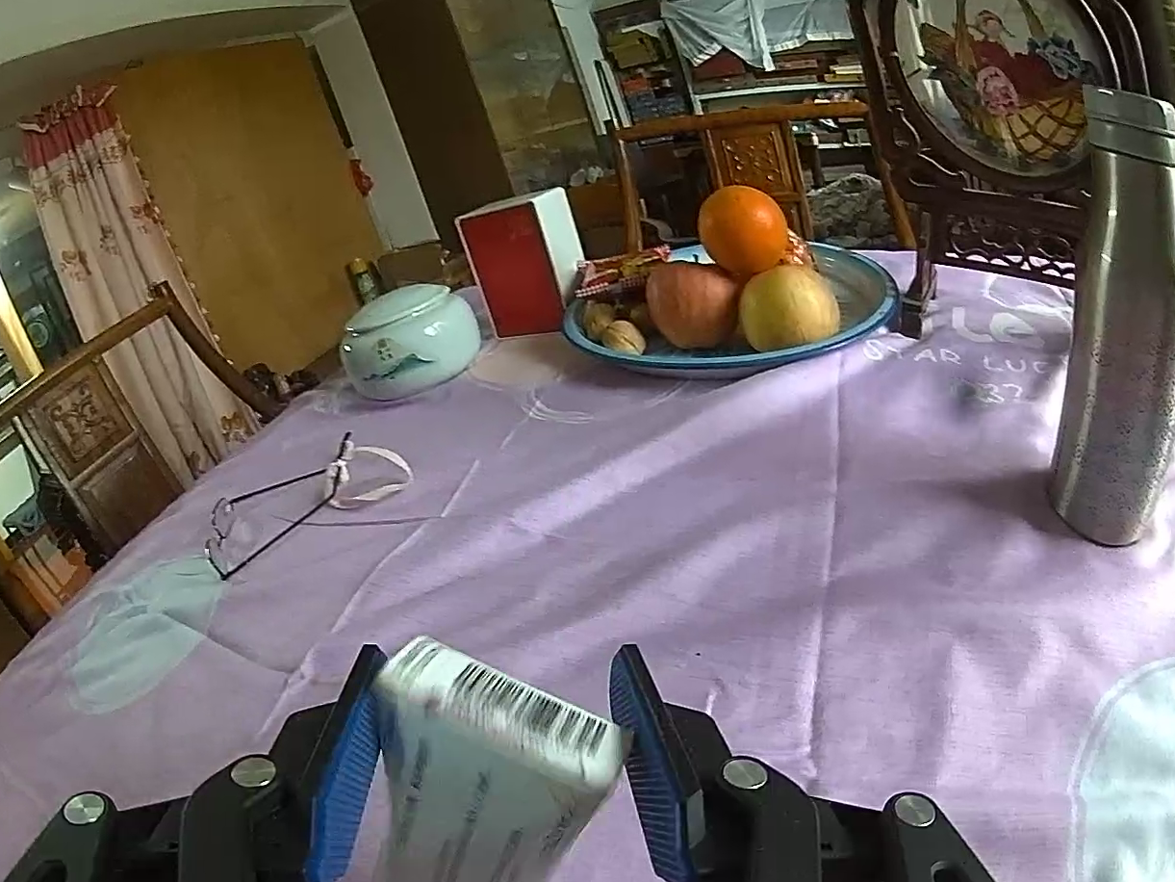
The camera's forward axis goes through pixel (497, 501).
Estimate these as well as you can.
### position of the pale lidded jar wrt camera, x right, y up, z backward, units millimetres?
(-85, 153, -515)

